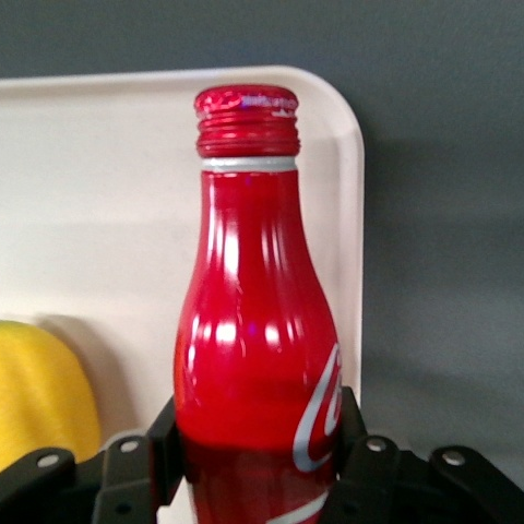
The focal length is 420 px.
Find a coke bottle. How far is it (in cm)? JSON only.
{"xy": [257, 362], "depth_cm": 10.7}
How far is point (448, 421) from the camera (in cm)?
18.9
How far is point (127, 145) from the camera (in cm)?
18.2
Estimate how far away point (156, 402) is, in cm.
19.7
